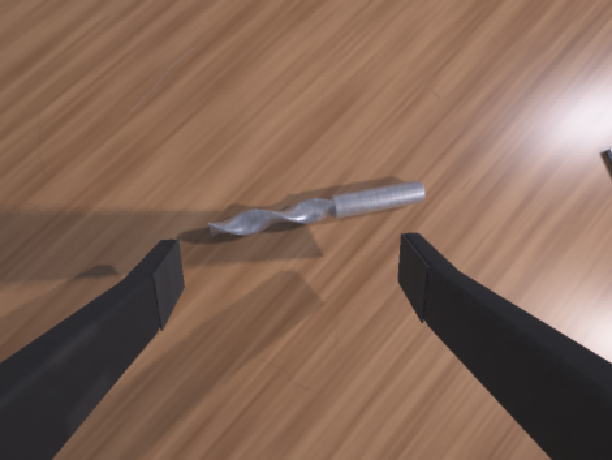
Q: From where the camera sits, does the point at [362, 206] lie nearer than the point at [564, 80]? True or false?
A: true
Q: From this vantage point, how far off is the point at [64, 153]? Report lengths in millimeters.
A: 146 millimetres
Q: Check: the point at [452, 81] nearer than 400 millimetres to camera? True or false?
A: true
